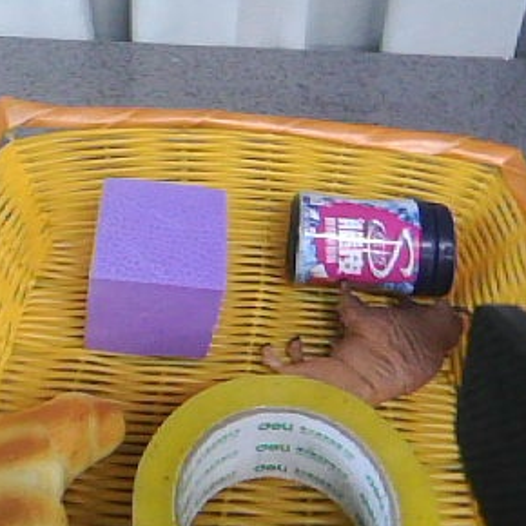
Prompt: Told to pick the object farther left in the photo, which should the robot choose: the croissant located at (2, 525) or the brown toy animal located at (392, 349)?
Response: The croissant.

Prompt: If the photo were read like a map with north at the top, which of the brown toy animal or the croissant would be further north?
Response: The brown toy animal.

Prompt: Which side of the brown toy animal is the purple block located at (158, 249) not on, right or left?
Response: Right.

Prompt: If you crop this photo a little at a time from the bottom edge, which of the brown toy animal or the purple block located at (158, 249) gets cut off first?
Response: The brown toy animal.

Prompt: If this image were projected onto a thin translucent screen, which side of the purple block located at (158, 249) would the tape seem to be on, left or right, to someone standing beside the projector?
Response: Right.

